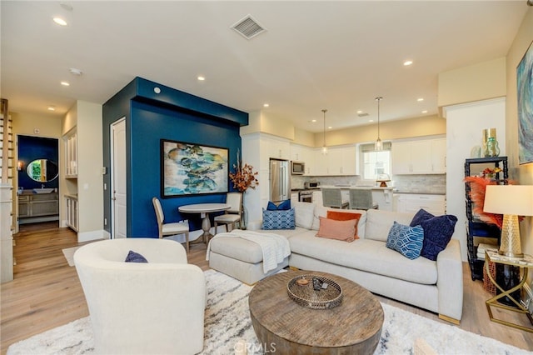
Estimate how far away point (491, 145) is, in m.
2.953
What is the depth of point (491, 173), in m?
2.913
